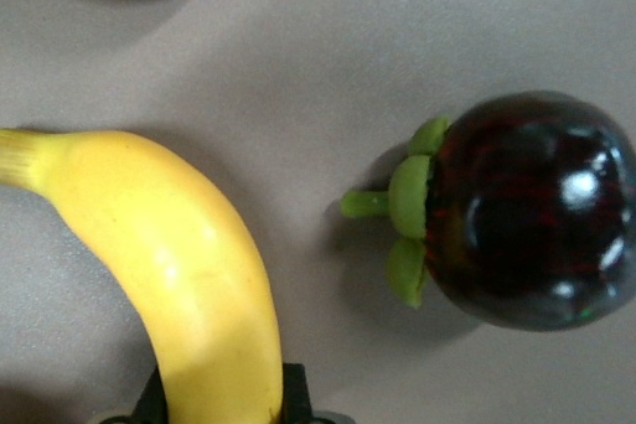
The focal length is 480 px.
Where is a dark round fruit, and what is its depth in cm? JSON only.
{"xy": [534, 208], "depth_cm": 10.7}
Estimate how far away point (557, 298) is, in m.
0.11
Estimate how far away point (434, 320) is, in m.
0.16
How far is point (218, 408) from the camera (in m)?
0.12
